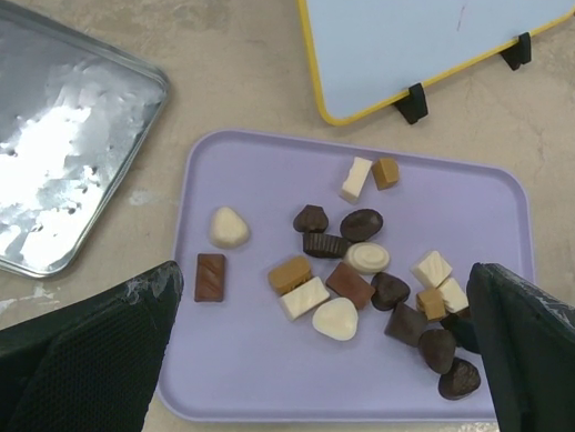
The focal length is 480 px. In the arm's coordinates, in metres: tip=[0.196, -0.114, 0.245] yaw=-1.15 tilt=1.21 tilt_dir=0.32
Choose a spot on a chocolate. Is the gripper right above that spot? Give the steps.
Chocolate: pixel (361, 225)
Spot straight below the gripper: (272, 334)
Offset right in the image ≈ 0.064 m
Offset up in the image ≈ 0.084 m
Image right, in the arm's axes = (cos(yaw), sin(yaw)) = (cos(-1.15), sin(-1.15)) = (0.408, -0.913)
Image up, in the arm's axes = (-sin(yaw), cos(yaw)) = (0.913, 0.408)
Move = offset right * image right + offset up * image up = 0.064 * (0.408, -0.913) + 0.084 * (0.913, 0.408) = (0.103, -0.024) m
New position = tip + move = (0.196, -0.114) + (0.103, -0.024) = (0.299, -0.138) m
Length of the move = sqrt(0.103^2 + (-0.024)^2) = 0.106 m
Lined up (within 0.02 m)? 0.106 >= 0.02, so no
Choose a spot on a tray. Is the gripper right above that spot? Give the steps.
Tray: pixel (21, 104)
Spot straight below the gripper: (272, 334)
Offset right in the image ≈ -0.203 m
Offset up in the image ≈ 0.164 m
Image right, in the arm's axes = (cos(yaw), sin(yaw)) = (cos(-1.15), sin(-1.15)) = (0.408, -0.913)
Image up, in the arm's axes = (-sin(yaw), cos(yaw)) = (0.913, 0.408)
Move = offset right * image right + offset up * image up = -0.203 * (0.408, -0.913) + 0.164 * (0.913, 0.408) = (0.067, 0.252) m
New position = tip + move = (0.196, -0.114) + (0.067, 0.252) = (0.263, 0.138) m
Length of the move = sqrt(0.067^2 + 0.252^2) = 0.261 m
Lined up (within 0.02 m)? 0.261 >= 0.02, so no
